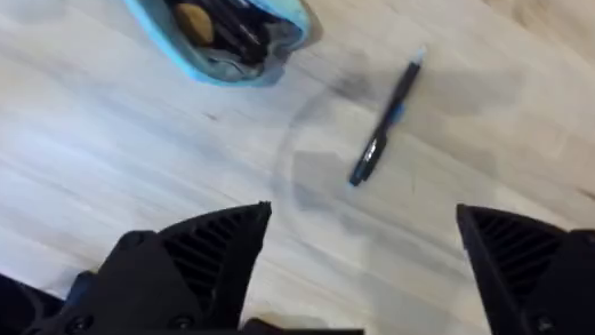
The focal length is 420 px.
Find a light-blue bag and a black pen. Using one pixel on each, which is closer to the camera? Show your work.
Light-blue bag: pixel (235, 77), depth ~ 31.8 cm
Black pen: pixel (395, 106), depth ~ 38.8 cm
Compare the depths: 31.8 < 38.8
Closer: light-blue bag
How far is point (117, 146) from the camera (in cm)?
39.0
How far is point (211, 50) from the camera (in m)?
0.337
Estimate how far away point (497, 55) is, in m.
0.388
